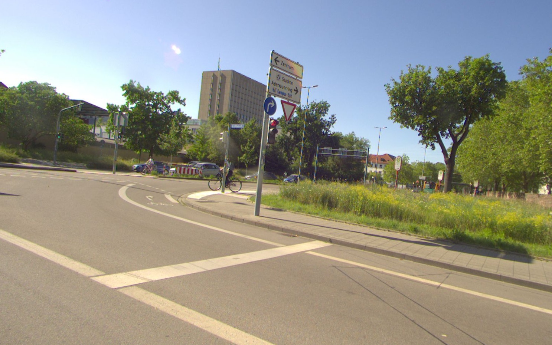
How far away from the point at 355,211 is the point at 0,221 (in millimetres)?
10755

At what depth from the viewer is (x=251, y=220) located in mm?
11337

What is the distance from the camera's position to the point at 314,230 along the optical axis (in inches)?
411

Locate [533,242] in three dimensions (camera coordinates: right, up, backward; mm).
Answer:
(7918, -2055, -10728)

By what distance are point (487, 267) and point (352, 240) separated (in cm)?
319

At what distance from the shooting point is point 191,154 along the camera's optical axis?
7511 cm

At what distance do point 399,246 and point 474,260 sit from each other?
179 cm

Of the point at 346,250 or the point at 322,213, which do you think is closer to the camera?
the point at 346,250

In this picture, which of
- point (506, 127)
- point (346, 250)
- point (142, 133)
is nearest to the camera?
point (346, 250)

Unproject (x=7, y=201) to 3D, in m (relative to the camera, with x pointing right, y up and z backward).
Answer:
(-7.02, -0.73, -10.06)

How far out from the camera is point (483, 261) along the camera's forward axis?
8436 millimetres

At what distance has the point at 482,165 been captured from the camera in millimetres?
51258

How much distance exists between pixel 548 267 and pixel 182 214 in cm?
1013

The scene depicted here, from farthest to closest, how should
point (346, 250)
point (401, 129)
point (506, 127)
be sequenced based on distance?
point (506, 127) → point (401, 129) → point (346, 250)

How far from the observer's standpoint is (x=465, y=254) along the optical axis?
9098 millimetres

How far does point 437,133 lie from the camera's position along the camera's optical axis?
2528 centimetres

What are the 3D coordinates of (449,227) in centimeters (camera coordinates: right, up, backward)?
(591, -181, -1207)

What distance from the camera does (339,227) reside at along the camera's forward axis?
11550 mm

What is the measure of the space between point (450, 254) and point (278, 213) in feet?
20.2

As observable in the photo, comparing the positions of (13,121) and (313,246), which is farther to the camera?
(13,121)

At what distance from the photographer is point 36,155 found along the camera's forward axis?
141ft

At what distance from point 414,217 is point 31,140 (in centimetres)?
4417

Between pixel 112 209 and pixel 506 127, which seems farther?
pixel 506 127
